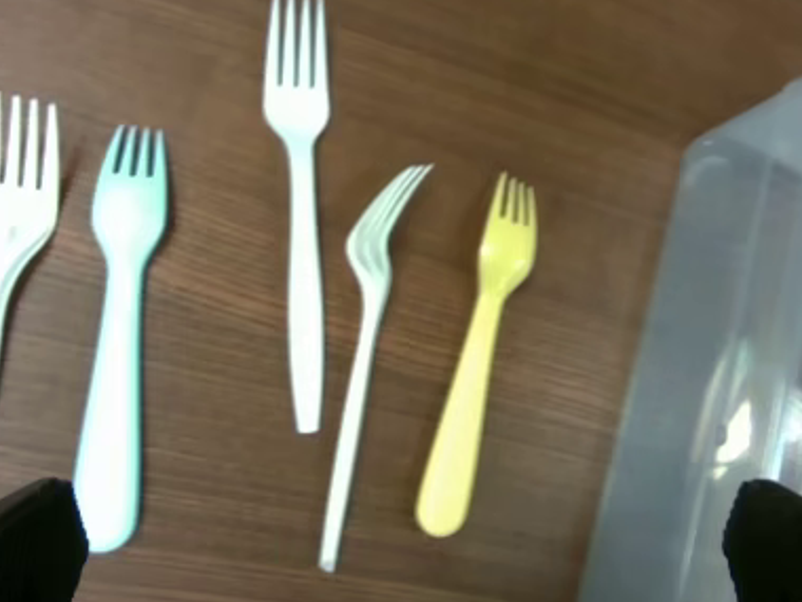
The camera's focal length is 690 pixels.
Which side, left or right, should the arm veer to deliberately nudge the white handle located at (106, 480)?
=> left
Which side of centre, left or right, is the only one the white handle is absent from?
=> right
